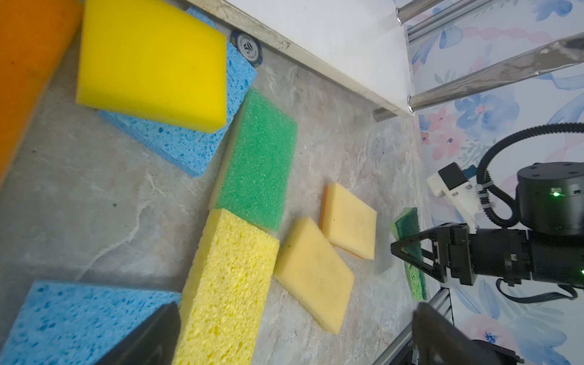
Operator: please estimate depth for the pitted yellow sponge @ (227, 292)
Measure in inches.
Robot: Around 7 in
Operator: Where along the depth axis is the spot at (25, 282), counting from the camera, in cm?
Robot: Around 13 cm
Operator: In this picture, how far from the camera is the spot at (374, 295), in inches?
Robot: Around 15 in
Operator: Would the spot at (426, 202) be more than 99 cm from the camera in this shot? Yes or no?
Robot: No
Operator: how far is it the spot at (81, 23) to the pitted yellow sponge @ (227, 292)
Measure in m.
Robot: Around 0.19 m
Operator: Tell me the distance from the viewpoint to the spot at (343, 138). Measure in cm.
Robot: Around 38 cm
